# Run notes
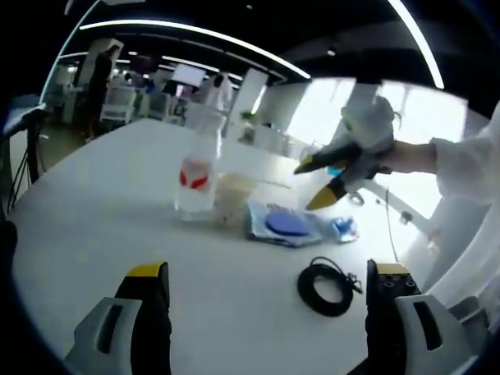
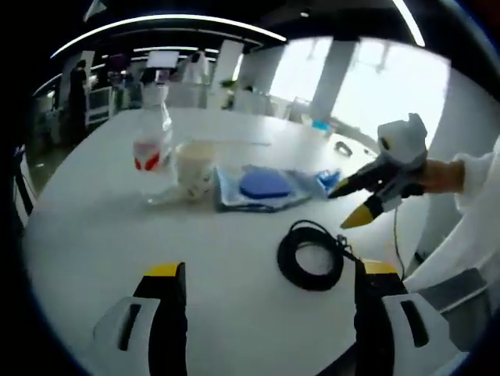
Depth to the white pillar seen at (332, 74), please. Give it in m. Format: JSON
{"answer_m": 2.304}
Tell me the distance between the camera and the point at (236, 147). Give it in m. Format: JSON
{"answer_m": 0.487}
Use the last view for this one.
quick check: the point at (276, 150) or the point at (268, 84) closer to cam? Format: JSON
{"answer": "point at (276, 150)"}
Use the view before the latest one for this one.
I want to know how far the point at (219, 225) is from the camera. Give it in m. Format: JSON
{"answer_m": 0.303}
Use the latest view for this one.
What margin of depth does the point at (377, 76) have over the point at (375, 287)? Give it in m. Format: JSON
{"answer_m": 1.587}
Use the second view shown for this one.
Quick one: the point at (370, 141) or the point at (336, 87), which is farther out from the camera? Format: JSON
{"answer": "point at (336, 87)"}
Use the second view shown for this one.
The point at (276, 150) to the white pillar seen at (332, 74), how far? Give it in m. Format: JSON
{"answer_m": 2.910}
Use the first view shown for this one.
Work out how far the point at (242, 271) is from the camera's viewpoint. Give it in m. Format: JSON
{"answer_m": 0.227}
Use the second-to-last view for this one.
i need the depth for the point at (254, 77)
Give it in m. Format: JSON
{"answer_m": 4.966}
